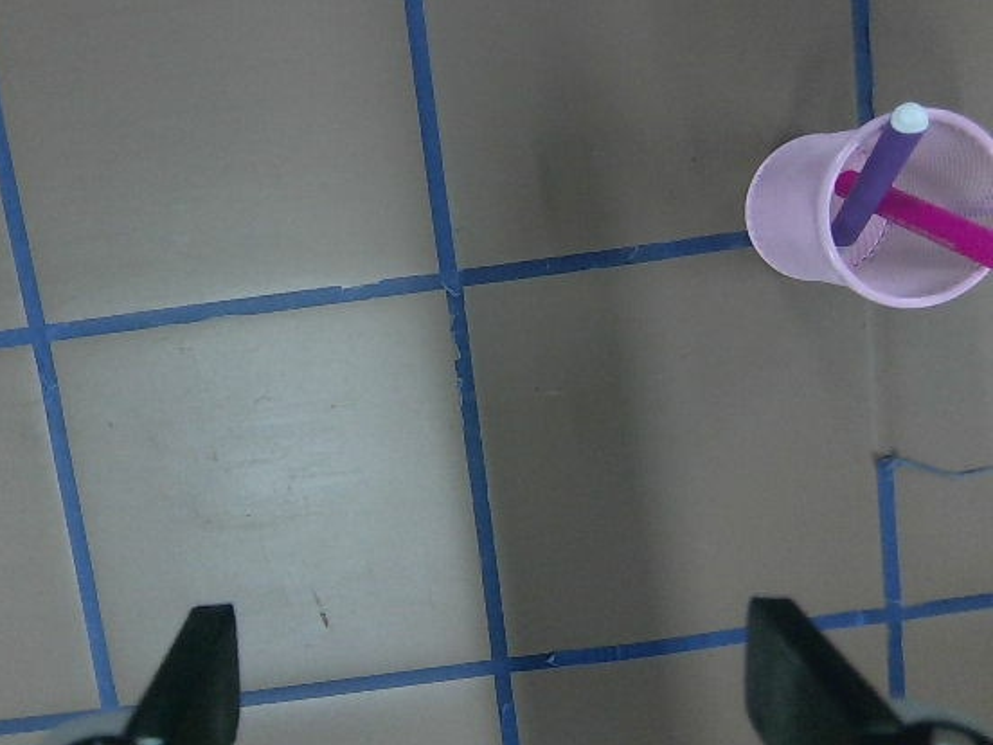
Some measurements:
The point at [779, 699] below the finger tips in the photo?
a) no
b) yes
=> b) yes
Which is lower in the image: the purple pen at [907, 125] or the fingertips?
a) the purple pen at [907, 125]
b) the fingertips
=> b) the fingertips
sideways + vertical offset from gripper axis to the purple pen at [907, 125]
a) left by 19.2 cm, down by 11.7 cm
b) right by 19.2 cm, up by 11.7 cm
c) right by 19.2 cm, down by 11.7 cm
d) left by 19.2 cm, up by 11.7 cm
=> b) right by 19.2 cm, up by 11.7 cm
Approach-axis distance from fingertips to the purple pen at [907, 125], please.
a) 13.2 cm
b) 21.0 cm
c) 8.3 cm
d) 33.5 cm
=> b) 21.0 cm
